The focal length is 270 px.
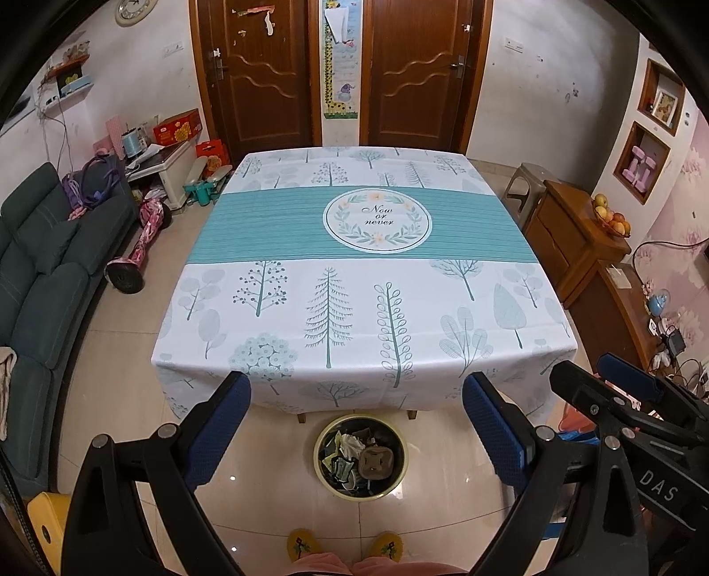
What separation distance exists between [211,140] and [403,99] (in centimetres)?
157.4

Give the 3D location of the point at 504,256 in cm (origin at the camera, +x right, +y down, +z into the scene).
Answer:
(28.0, -8.0, 44.4)

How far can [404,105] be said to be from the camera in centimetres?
180.8

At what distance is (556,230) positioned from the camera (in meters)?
1.109

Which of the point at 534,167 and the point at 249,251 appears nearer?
the point at 249,251

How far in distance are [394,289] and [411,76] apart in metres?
2.155

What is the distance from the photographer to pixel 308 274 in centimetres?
41.1

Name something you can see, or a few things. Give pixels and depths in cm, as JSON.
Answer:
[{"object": "bin", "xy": [320, 465], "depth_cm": 61.2}]

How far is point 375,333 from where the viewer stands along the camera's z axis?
350 mm

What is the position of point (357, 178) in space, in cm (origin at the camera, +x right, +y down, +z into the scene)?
(1.0, -28.1, 58.7)

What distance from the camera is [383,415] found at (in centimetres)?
90.6

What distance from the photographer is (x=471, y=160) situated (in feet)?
6.722

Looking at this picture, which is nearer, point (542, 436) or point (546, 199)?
point (542, 436)

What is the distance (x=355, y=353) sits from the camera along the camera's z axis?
334 mm

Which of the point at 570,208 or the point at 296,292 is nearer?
the point at 296,292

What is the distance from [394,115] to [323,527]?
2627 millimetres

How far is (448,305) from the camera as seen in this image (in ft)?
1.237

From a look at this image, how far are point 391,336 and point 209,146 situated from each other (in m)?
2.157
